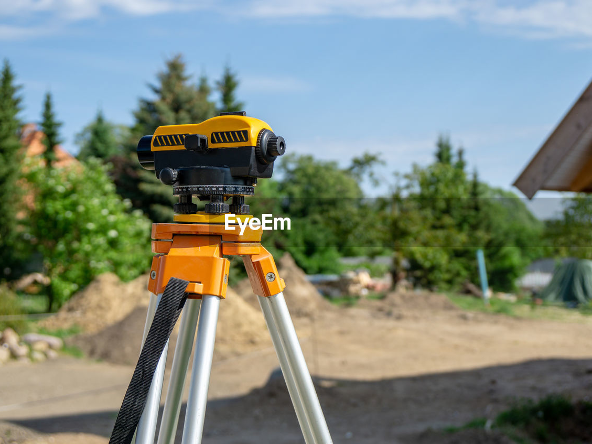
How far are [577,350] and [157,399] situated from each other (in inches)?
456

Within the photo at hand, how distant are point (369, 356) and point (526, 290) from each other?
48.3 feet

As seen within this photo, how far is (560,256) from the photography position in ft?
71.6

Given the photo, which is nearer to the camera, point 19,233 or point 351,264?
point 19,233

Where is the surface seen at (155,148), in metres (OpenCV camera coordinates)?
(-0.43, -0.23, 1.75)

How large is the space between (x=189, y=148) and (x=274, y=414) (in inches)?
237

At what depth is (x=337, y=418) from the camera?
690 cm

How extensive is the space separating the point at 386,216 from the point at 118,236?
27.8 ft

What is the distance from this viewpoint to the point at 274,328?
1726mm

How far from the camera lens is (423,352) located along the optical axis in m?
11.3

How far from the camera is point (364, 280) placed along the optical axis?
20946 mm

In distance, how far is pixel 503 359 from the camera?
34.6ft

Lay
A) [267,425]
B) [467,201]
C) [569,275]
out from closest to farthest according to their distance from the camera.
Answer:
1. [267,425]
2. [569,275]
3. [467,201]

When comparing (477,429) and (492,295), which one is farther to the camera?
(492,295)

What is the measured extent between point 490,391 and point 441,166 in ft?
42.2

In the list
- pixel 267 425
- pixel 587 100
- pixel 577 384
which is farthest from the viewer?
pixel 577 384

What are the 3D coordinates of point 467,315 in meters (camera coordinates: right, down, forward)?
(4.67, 2.55, 15.35)

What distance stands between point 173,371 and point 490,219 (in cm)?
2456

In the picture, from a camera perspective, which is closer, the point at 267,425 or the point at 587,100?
the point at 587,100

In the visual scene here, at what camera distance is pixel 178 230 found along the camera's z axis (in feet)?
5.48

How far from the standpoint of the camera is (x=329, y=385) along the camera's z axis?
8366 mm

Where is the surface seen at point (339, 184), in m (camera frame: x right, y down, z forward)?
(3.10, -2.69, 40.41)

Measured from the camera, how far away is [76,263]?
14.1 metres
